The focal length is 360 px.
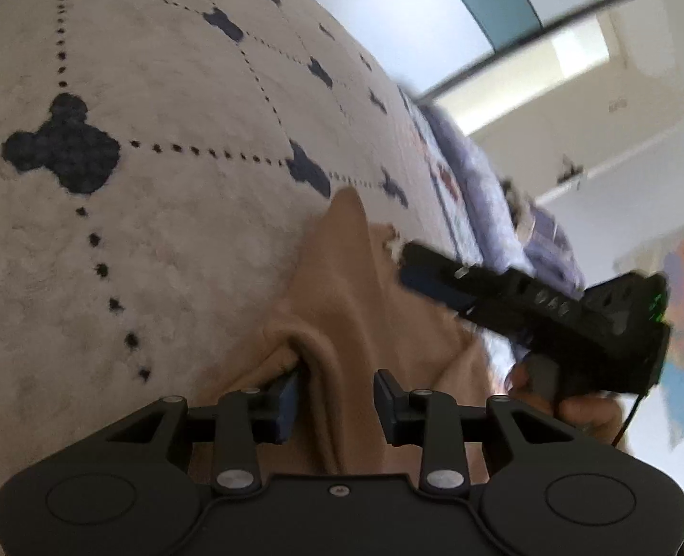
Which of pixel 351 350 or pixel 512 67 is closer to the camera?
pixel 351 350

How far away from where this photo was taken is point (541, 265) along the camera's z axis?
83.4cm

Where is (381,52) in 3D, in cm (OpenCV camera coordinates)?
(17.7, -102.0, 137.9)

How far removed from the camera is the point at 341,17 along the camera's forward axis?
1239mm

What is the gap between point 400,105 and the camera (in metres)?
0.865

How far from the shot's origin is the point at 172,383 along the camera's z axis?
0.126 metres

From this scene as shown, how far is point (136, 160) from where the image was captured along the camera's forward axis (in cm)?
15.6

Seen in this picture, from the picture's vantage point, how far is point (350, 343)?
17.8 cm

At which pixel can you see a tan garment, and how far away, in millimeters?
[364,319], 200 millimeters

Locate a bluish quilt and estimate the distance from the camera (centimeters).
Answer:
(474, 180), 89.8 centimeters

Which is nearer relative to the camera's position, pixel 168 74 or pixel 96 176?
pixel 96 176

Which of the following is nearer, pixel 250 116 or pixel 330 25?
pixel 250 116

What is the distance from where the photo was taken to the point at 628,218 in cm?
148.2

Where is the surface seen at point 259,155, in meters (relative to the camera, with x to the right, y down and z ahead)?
(-0.061, -0.092, 0.251)

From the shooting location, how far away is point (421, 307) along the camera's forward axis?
0.339 m

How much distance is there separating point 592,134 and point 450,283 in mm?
2261

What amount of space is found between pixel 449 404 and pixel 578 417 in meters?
0.163

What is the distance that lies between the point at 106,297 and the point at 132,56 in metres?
0.179

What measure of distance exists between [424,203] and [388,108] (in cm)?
30.0
